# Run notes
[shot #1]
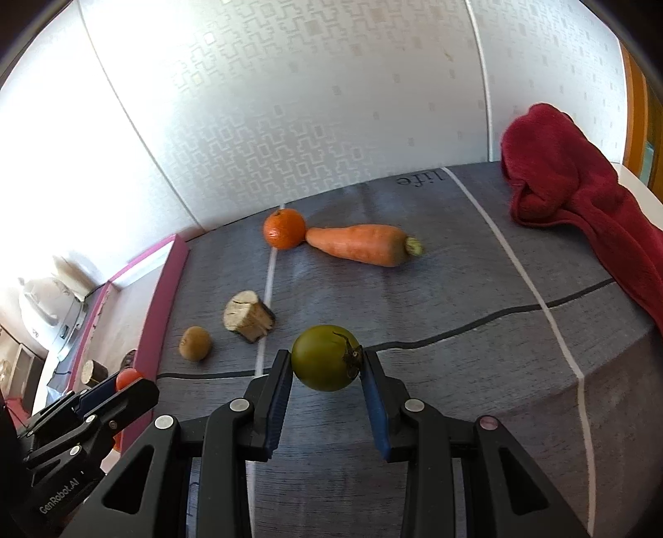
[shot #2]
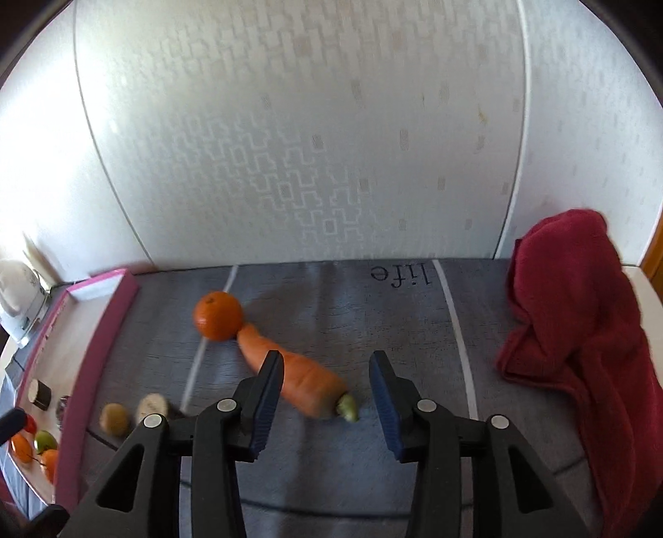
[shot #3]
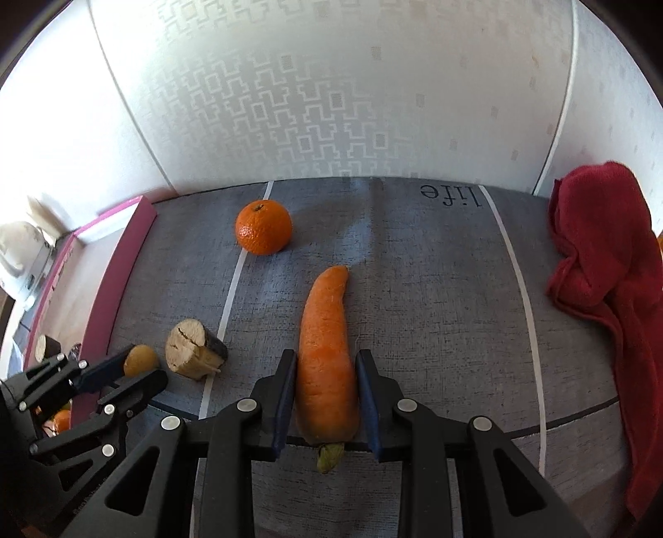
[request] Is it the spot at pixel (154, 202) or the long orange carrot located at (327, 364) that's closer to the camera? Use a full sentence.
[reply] Between the spot at pixel (154, 202) and the long orange carrot located at (327, 364), the one that comes first in depth is the long orange carrot located at (327, 364).
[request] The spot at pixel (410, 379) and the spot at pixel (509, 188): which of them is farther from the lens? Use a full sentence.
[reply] Between the spot at pixel (410, 379) and the spot at pixel (509, 188), the one lying at greater depth is the spot at pixel (509, 188).
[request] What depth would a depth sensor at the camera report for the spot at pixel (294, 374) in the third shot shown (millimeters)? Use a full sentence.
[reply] Looking through the camera, the spot at pixel (294, 374) in the third shot shown is about 104 mm away.
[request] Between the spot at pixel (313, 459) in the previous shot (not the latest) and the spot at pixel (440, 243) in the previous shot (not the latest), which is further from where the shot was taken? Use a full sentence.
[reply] When the spot at pixel (440, 243) in the previous shot (not the latest) and the spot at pixel (313, 459) in the previous shot (not the latest) are compared by camera distance, the farther is the spot at pixel (440, 243) in the previous shot (not the latest).
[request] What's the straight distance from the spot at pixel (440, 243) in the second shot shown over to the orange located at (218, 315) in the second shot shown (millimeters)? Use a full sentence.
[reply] The distance of the spot at pixel (440, 243) in the second shot shown from the orange located at (218, 315) in the second shot shown is about 197 mm.
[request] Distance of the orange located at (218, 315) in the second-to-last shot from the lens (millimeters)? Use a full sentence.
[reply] The z-distance from the camera to the orange located at (218, 315) in the second-to-last shot is 172 mm.
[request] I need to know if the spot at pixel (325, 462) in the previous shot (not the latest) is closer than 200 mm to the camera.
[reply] yes
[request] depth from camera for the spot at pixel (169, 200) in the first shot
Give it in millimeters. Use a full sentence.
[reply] The z-distance from the camera to the spot at pixel (169, 200) in the first shot is 278 mm.
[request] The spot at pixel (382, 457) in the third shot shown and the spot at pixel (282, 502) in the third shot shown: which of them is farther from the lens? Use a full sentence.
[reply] As for the spot at pixel (382, 457) in the third shot shown and the spot at pixel (282, 502) in the third shot shown, the farther away is the spot at pixel (282, 502) in the third shot shown.
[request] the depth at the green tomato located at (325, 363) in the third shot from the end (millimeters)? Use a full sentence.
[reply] Measured from the camera, the green tomato located at (325, 363) in the third shot from the end is 105 mm away.
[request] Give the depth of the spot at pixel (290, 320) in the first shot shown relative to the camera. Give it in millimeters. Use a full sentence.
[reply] The depth of the spot at pixel (290, 320) in the first shot shown is 180 mm.
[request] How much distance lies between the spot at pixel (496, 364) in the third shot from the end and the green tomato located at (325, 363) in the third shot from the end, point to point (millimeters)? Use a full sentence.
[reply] The spot at pixel (496, 364) in the third shot from the end and the green tomato located at (325, 363) in the third shot from the end are 93 mm apart.
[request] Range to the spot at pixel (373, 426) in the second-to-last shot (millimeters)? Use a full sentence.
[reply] The estimated depth of the spot at pixel (373, 426) in the second-to-last shot from the camera is 130 mm.
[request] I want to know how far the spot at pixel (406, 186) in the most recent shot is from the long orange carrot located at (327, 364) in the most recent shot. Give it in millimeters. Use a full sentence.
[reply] The estimated distance from the long orange carrot located at (327, 364) in the most recent shot to the spot at pixel (406, 186) in the most recent shot is 164 mm.
